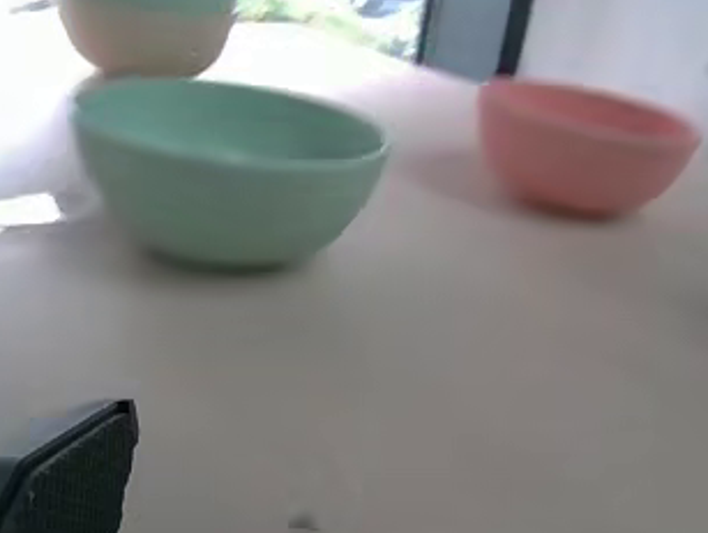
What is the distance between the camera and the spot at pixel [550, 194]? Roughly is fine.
about 51 centimeters
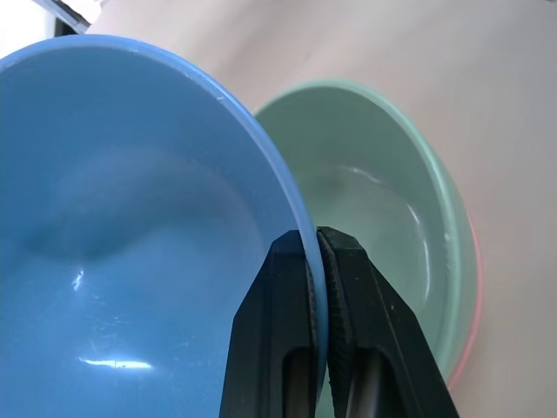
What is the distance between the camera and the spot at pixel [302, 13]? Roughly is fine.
about 26 centimeters
